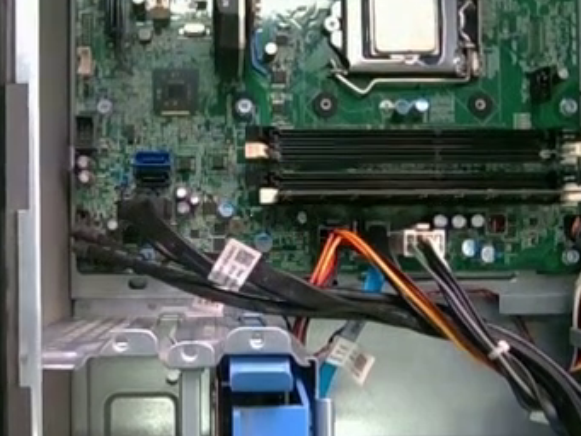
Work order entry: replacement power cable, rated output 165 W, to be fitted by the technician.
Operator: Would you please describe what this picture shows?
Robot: The picture shows the inside of a computer, with a green circuit board, a processor in its socket, long black memory slots, bundles of cables, and a metal bracket with a blue plastic part below.
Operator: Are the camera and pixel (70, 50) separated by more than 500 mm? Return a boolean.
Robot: False
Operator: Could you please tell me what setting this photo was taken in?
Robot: Inside an open computer case
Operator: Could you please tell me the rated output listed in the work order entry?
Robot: The rated output listed is 165 W.
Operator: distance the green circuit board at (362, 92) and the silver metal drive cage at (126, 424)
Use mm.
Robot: 197
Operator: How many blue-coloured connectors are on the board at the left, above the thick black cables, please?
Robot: There is one blue connector there.
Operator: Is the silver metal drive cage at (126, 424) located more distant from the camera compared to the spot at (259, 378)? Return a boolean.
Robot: True
